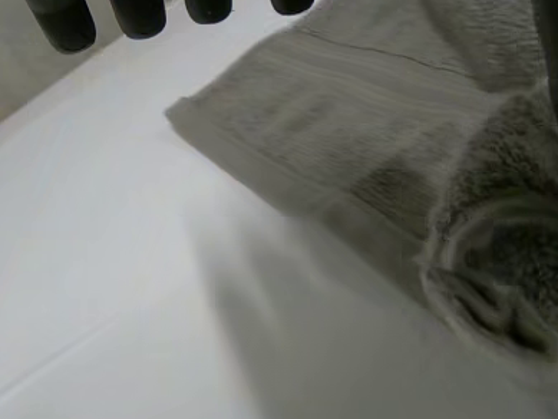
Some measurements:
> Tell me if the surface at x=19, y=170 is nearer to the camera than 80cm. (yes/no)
Yes.
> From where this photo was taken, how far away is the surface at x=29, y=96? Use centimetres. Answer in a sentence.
The surface at x=29, y=96 has a depth from the camera of 73.2cm.
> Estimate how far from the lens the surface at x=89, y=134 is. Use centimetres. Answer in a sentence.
The image puts the surface at x=89, y=134 at a depth of 54.2cm.
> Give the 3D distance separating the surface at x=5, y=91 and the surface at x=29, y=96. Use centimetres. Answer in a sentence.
The distance separating the surface at x=5, y=91 and the surface at x=29, y=96 is roughly 2.8cm.
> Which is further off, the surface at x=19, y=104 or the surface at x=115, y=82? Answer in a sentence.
Between the surface at x=19, y=104 and the surface at x=115, y=82, the more distant from the lens is the surface at x=19, y=104.
